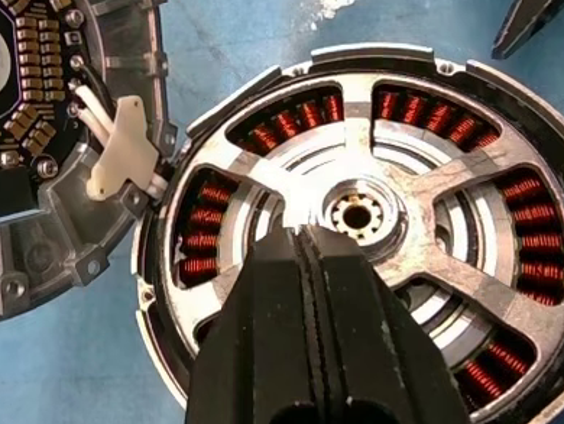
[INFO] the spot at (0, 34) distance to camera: 0.10 metres
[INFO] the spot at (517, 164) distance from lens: 0.11 metres
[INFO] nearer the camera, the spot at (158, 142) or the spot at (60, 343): the spot at (158, 142)
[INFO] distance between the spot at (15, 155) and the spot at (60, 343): 0.07 metres
